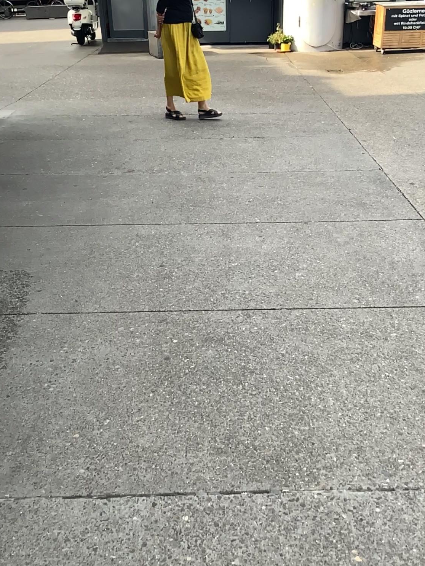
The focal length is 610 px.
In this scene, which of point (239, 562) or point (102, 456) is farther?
point (102, 456)

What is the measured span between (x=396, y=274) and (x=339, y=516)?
166 centimetres

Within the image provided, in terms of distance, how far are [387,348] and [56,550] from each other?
4.90 feet

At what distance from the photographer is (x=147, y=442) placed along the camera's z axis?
2.05m

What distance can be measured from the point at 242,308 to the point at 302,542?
52.4 inches

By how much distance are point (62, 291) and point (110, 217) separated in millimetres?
1029

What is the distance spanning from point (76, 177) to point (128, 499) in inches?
133

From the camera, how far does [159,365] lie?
245cm

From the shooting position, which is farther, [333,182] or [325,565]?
[333,182]

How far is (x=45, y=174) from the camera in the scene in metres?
4.84

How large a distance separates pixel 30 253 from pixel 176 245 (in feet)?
2.72

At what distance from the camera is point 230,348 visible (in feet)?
8.35

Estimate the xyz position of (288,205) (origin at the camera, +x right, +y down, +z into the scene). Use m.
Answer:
(0.51, -0.52, 4.09)

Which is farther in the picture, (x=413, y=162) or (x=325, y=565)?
(x=413, y=162)

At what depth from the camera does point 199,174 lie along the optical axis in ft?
15.6

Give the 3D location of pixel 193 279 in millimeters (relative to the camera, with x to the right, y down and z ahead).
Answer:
(-97, -17, 3130)

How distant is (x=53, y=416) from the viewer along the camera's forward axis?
218 centimetres

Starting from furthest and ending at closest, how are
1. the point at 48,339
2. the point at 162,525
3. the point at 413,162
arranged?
the point at 413,162 → the point at 48,339 → the point at 162,525

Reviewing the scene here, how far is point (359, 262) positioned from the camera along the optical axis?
3.25 metres

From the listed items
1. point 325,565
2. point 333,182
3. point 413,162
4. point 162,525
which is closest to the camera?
point 325,565

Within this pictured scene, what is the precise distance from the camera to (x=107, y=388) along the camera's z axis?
2.32 metres

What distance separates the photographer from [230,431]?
2.08 metres

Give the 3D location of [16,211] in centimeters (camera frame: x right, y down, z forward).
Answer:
(-132, -48, 413)
